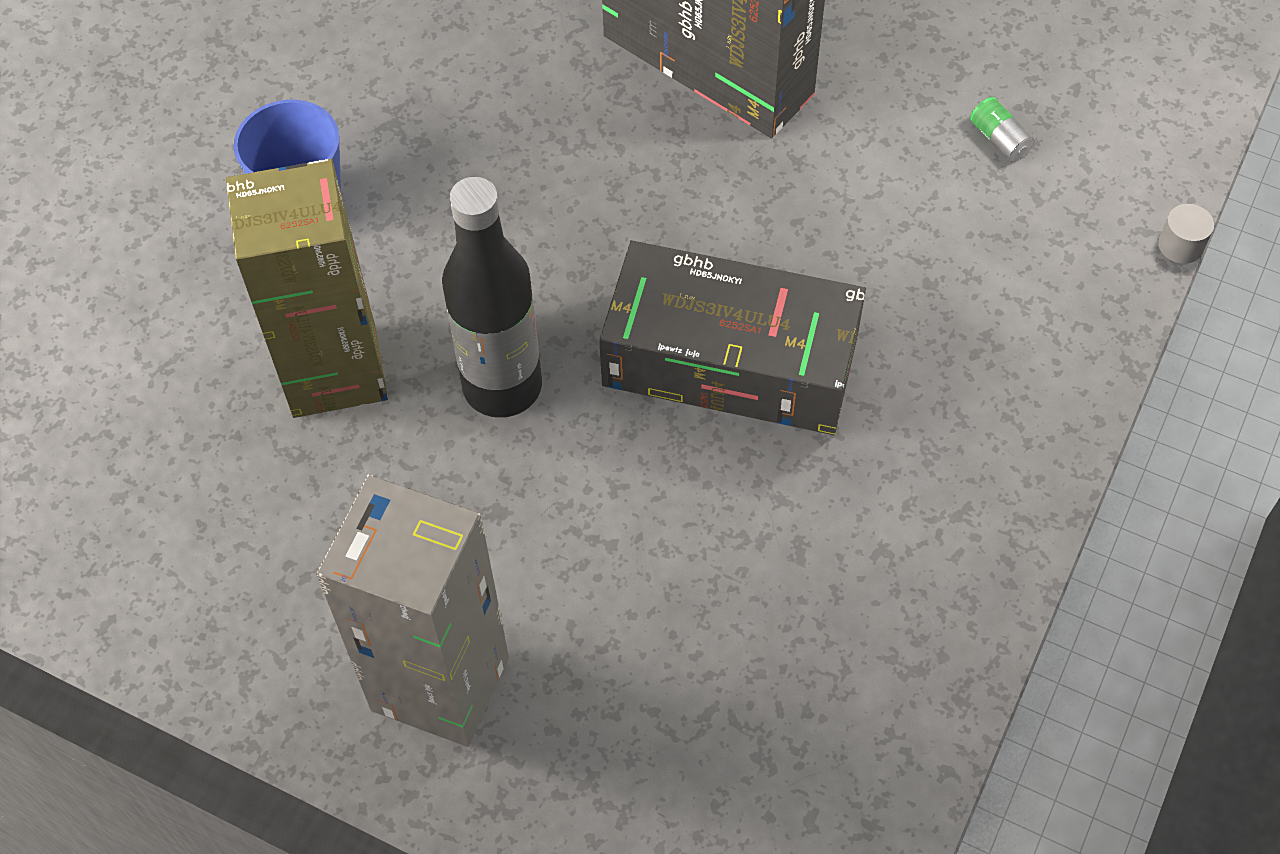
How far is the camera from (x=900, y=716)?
1.210m

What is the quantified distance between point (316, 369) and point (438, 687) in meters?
0.281

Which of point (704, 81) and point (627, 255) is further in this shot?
point (704, 81)

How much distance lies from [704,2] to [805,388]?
0.325 m

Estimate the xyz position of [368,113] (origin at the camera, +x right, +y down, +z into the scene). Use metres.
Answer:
(-0.222, -0.257, 1.472)

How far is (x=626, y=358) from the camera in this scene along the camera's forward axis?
1.297 metres

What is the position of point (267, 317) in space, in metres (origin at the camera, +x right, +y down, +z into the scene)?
(-0.251, -0.074, 1.214)

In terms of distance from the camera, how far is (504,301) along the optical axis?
3.955 feet

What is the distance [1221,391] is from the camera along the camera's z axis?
233.9cm

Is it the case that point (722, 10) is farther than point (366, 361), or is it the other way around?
point (722, 10)

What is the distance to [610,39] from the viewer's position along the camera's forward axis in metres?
1.505

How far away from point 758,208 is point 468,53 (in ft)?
0.941

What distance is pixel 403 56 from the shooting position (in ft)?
4.926

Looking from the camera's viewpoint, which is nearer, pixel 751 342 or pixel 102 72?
pixel 751 342

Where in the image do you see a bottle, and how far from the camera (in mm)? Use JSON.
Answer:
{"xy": [490, 307], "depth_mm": 1205}

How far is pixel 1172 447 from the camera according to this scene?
2.299 meters

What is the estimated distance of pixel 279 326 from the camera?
1226mm

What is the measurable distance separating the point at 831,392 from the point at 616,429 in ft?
0.539
